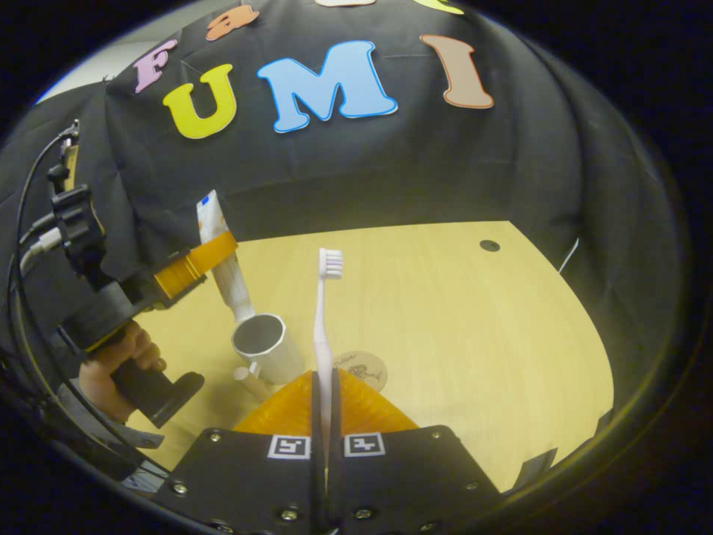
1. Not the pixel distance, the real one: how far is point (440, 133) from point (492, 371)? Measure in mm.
581 mm.
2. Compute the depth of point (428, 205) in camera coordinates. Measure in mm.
624 mm.
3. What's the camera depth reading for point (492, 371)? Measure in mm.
259 mm.
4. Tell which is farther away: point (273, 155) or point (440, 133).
Point (273, 155).
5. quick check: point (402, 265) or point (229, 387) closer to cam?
Point (229, 387).
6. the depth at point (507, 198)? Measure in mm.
559 mm.
